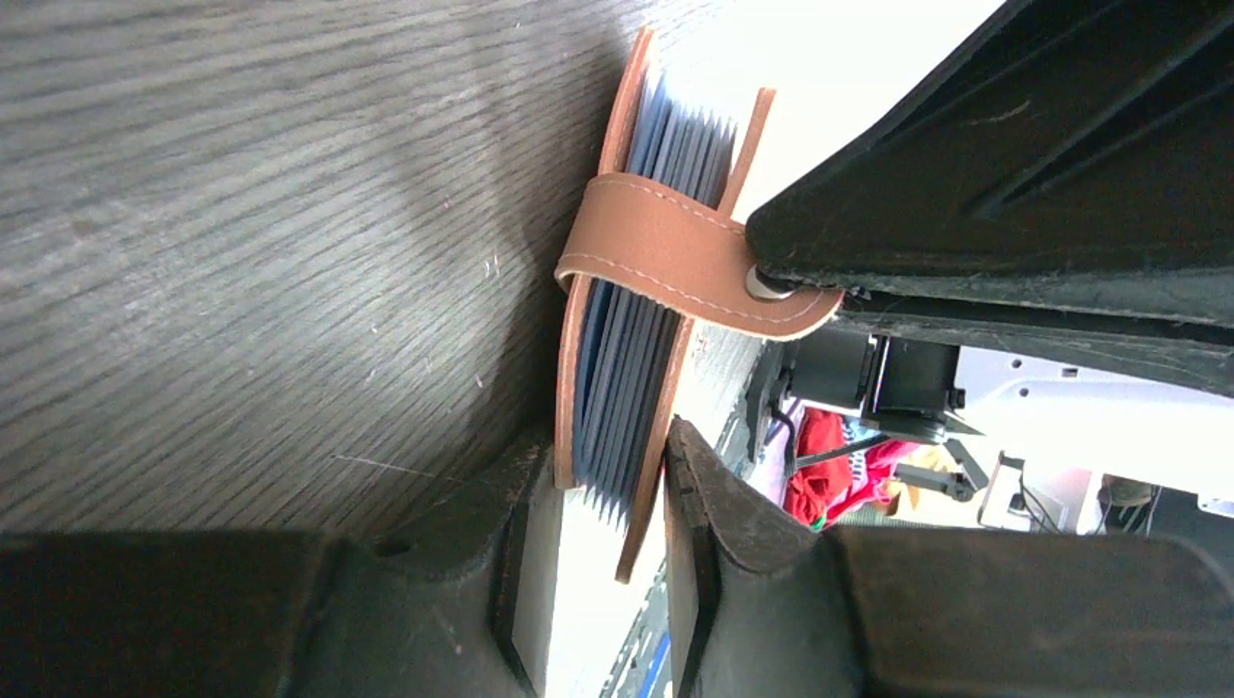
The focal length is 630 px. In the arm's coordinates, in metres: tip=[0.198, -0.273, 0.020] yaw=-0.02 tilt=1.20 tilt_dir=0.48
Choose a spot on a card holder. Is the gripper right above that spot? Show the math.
Card holder: pixel (657, 246)
Spot straight below the gripper: (552, 416)
Gap right in the image ≈ -0.013 m (measured in the arm's xy plane; from this camera angle, the point appears right of the landing spot)
Gap up in the image ≈ 0.048 m
Image right, in the arm's axes = (cos(yaw), sin(yaw)) = (cos(-0.02), sin(-0.02)) = (1.000, -0.020)
Image up, in the arm's axes = (-sin(yaw), cos(yaw)) = (0.020, 1.000)
Move = gap right × image right + gap up × image up = -0.013 × (1.000, -0.020) + 0.048 × (0.020, 1.000) = (-0.012, 0.048) m
New position = tip + move = (0.198, -0.273) + (-0.012, 0.048) = (0.186, -0.225) m
Distance to move = √((-0.012)² + 0.048²) = 0.049 m
Lined up (within 0.02 m)? 0.049 ≥ 0.02, so no
